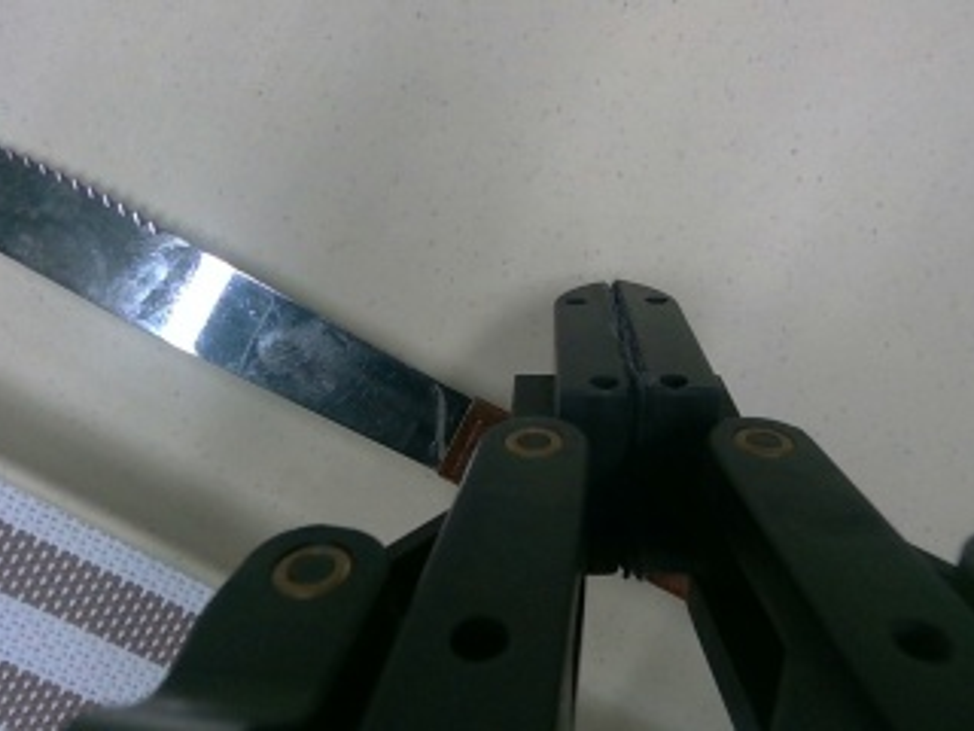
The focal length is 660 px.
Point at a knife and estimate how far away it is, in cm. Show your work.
Position in the image: (41, 217)
Endpoints: (171, 343), (218, 257)
Size in the image = √((218 − 171)² + (343 − 257)²) = 98 px
True size ≈ 1.6 cm
Depth = focal length × true size ÷ size in the image = 660 × 1.6 ÷ 98 = 10.8 cm
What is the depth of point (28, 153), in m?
0.100
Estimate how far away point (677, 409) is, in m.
0.079
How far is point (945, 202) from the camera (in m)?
0.111
